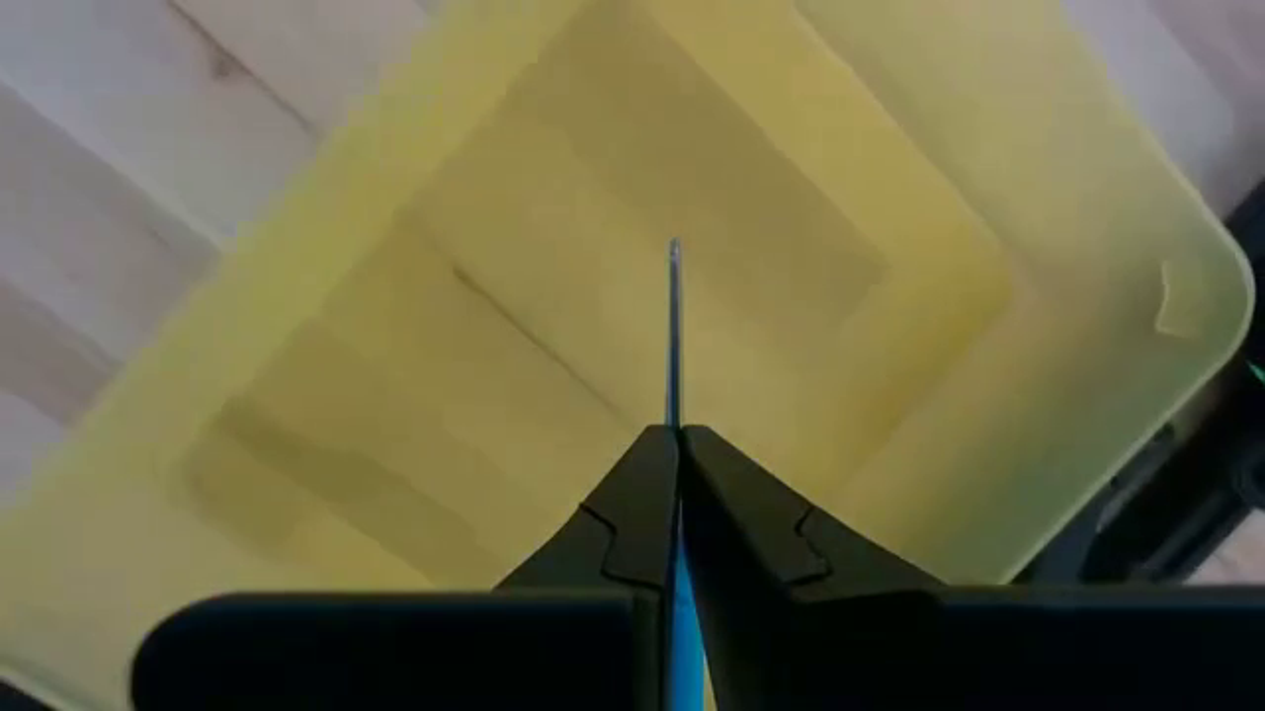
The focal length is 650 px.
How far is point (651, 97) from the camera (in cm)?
19.0
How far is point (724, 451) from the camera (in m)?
0.093
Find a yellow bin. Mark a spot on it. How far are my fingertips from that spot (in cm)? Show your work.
Where the fingertips would meet: at (691, 459), depth ≈ 10.9 cm
Yellow bin: at (969, 287), depth ≈ 21.5 cm
Ahead = object depth − fingertip depth = 21.5 − 10.9 = 10.6 cm
Right of the fingertips ≈ 10.4 cm
Down from the fingertips ≈ -4.0 cm
Straight-line distance = √(ahead² + right² + down²) = √(10.6² + 10.4² + (-4.0)²) = 15.4 cm
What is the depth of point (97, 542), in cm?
19.8
